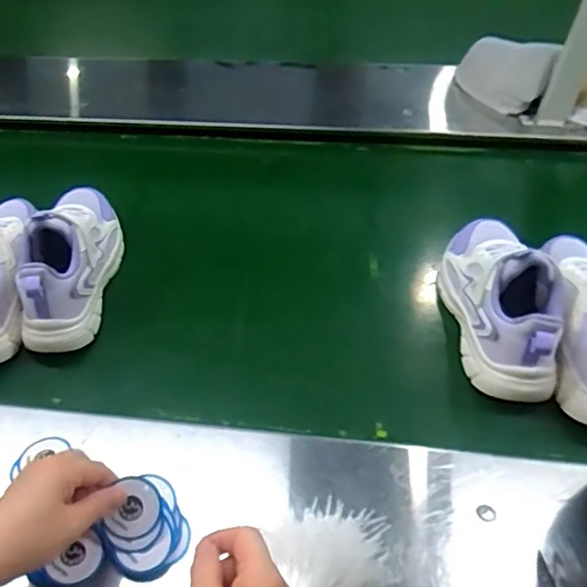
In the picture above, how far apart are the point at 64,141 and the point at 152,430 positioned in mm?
641

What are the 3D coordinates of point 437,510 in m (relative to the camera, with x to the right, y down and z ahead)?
(0.116, 0.180, 0.504)

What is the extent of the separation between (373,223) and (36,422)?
0.499m

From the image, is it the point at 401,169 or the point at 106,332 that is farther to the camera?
the point at 401,169

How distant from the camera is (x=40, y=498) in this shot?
1.234 feet

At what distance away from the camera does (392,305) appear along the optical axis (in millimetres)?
707

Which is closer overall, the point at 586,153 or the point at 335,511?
the point at 335,511

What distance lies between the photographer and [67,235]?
61.1 cm

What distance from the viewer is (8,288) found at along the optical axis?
0.592 m

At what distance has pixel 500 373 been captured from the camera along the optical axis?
23.52 inches

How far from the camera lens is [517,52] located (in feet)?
3.051

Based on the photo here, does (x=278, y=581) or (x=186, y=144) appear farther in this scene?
(x=186, y=144)

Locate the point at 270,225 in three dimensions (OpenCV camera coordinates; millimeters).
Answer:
(-35, -91, 787)

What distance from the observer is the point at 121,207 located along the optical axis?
2.563ft

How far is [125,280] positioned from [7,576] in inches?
16.00

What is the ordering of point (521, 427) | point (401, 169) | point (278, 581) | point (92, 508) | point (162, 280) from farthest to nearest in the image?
point (401, 169)
point (162, 280)
point (521, 427)
point (92, 508)
point (278, 581)

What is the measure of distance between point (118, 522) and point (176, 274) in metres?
0.345

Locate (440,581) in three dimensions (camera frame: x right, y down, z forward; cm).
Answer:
(10.9, 22.0, 46.4)

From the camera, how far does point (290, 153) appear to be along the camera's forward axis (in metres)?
0.935

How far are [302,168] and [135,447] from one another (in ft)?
1.716

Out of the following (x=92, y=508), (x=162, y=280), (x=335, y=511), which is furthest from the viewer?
(x=162, y=280)

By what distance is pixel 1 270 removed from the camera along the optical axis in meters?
0.586

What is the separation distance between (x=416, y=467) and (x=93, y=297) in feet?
1.242
